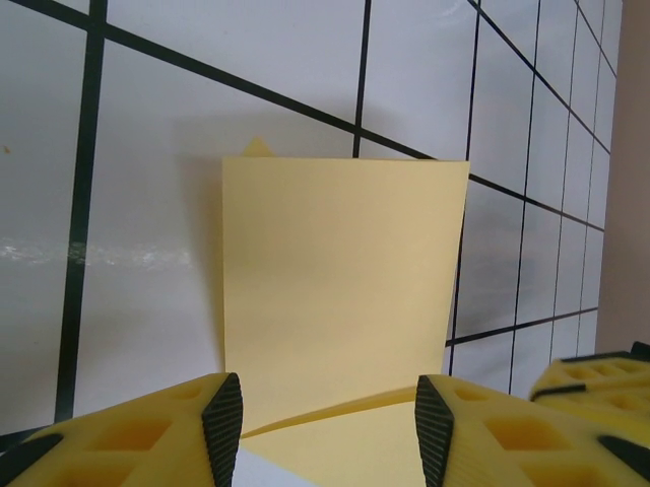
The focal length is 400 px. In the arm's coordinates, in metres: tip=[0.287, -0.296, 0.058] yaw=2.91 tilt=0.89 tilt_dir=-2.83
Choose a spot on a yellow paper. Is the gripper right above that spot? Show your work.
Yellow paper: at (341, 246)
Going straight down, the gripper lands at: (216, 348)
Error right in the image ≈ 0.038 m
Error up in the image ≈ 0.032 m
Image right, in the arm's axes = (cos(yaw), sin(yaw)) = (cos(2.91), sin(2.91)) = (-0.973, 0.230)
Image up, in the arm's axes = (-sin(yaw), cos(yaw)) = (-0.230, -0.973)
Move = error right · image right + error up · image up = 0.038 · (-0.973, 0.230) + 0.032 · (-0.230, -0.973) = (-0.044, -0.022) m
Goal = tip + move = (0.287, -0.296) + (-0.044, -0.022) = (0.243, -0.318) m
Distance to move = √((-0.044)² + (-0.022)²) = 0.049 m
Lined up (within 0.02 m)? 0.049 ≥ 0.02, so no
